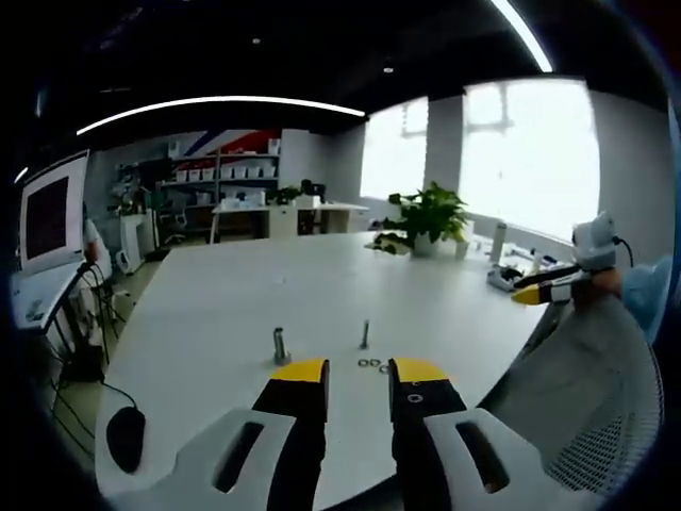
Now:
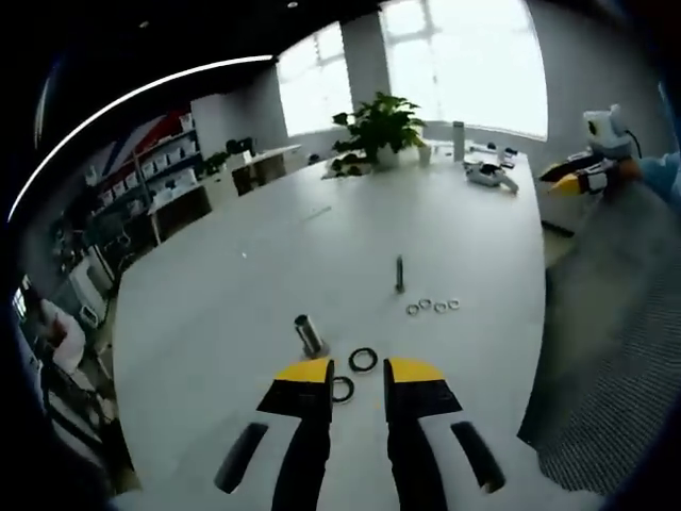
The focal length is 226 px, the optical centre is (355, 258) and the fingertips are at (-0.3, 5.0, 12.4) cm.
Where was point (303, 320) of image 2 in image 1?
[279, 331]
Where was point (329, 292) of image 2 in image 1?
[316, 329]
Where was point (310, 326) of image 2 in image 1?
[282, 337]
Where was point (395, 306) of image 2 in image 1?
[353, 355]
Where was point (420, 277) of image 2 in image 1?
[385, 344]
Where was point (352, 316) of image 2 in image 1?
[320, 350]
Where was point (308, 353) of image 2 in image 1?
[275, 357]
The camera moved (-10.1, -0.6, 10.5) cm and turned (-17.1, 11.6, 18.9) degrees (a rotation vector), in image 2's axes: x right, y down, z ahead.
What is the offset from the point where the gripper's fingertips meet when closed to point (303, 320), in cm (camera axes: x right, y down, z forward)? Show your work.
Same point in image 1: (279, 331)
Lens distortion: small
Without the rotation = (279, 331) rotated by (17.1, -11.6, -18.9) degrees = (250, 293)
Disparity in x = 250 - 303 = -53 px
Pixels from centre = 250 - 355 = -105 px
Depth = (focal length * move right - pixels from centre * move ahead) / disparity = (226 * (-10.1) - (-105) * 10.5) / (-53) = (-2282.6 - (-1102.5)) / (-53) = -1180.1 / (-53) = 22.3 cm
Right of the camera ≈ -5.3 cm
Down from the camera ≈ 6.4 cm
Offset = (right, down, depth) - fingertips = (-5.3, 6.4, 22.3) - (-0.3, 5.0, 12.4) = (-5.0, 1.4, 9.9) cm
Between the fingers? no
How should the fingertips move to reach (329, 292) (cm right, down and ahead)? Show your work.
Same point in image 1: (316, 329)
Lens distortion: small
Without the rotation = (316, 329) rotated by (17.1, -11.6, -18.9) degrees = (285, 278)
Disparity in x = 285 - 329 = -44 px
Pixels from centre = 285 - 355 = -70 px
Depth = (focal length * move right - pixels from centre * move ahead) / disparity = (226 * (-10.1) - (-70) * 10.5) / (-44) = (-2282.6 - (-735)) / (-44) = -1547.6 / (-44) = 35.2 cm
Right of the camera = (x - centre x) * depth / focal length = (329 - 355) * 35.2 / 226 = -4.0 cm
Down from the camera = (y - centre y) * depth / focal length = (292 - 258) * 35.2 / 226 = 5.3 cm
Offset = (right, down, depth) - fingertips = (-4.0, 5.3, 35.2) - (-0.3, 5.0, 12.4) = (-3.7, 0.3, 22.8) cm
Between the fingers? no
